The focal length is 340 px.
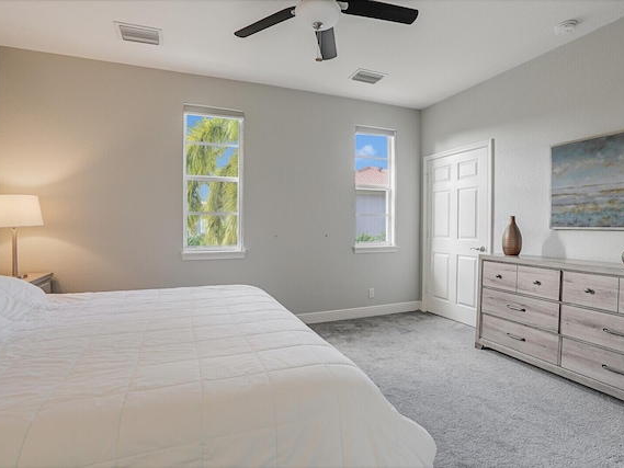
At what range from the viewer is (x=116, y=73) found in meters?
3.30

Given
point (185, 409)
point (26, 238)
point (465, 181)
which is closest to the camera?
point (185, 409)

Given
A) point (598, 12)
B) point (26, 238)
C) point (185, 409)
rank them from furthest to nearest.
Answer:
1. point (26, 238)
2. point (598, 12)
3. point (185, 409)

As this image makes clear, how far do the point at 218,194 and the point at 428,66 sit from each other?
2.55m

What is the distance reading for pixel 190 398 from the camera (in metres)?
1.03

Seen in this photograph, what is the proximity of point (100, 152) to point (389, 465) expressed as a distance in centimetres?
351

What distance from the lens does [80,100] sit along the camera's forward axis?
319 centimetres

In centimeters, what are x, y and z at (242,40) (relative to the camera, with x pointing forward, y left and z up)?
(292, 60, 167)

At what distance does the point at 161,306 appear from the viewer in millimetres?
2054

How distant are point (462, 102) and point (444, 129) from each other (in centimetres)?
37

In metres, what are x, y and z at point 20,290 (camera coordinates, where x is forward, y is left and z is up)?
(1.97, 1.73, -0.34)

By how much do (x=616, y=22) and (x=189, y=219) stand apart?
162 inches

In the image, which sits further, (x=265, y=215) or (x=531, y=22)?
(x=265, y=215)

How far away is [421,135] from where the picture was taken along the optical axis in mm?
4758

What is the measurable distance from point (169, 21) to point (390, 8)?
1.73 m

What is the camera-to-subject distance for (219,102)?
145 inches

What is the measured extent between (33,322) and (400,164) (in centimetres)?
419

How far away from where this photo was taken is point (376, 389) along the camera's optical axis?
49.0 inches

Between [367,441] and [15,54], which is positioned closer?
[367,441]

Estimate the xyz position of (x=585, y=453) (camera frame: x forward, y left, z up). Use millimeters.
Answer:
(1839, -1440, -1159)

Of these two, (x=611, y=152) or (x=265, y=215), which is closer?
(x=611, y=152)

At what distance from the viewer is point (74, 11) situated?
97.8 inches

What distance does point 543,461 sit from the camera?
5.80 feet
